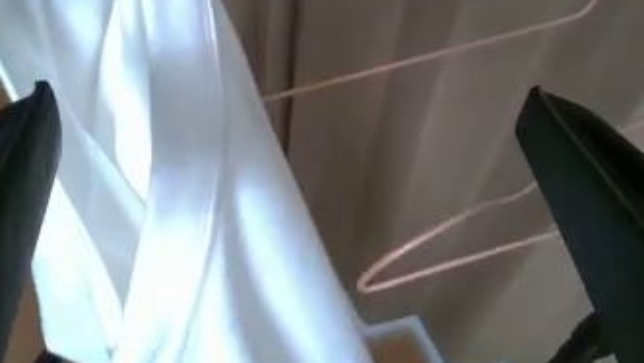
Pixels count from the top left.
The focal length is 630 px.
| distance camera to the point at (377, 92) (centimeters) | 92.7 |
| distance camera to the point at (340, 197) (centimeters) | 116.0 |
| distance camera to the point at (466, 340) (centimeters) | 128.1 |
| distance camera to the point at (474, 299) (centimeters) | 119.3 |
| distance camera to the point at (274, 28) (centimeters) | 86.1 |
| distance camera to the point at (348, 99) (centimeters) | 94.1 |
